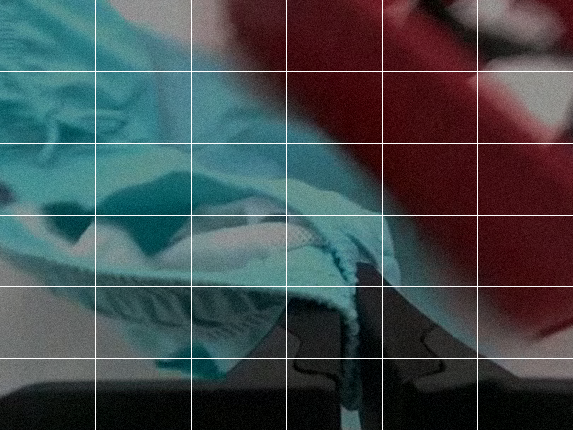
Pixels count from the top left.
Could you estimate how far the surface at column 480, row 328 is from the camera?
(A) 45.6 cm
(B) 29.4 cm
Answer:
A
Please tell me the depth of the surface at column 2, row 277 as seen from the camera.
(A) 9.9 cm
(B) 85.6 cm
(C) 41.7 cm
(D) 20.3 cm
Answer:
C
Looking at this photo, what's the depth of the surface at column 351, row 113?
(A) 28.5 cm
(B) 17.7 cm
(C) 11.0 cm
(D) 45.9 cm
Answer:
D
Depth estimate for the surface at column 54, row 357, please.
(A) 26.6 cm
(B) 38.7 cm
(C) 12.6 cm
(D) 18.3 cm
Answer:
B
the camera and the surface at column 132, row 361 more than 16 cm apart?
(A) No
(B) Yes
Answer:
B
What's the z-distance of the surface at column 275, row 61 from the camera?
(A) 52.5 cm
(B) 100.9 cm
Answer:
A
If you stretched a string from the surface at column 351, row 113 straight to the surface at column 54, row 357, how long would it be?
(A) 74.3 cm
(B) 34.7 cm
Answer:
B
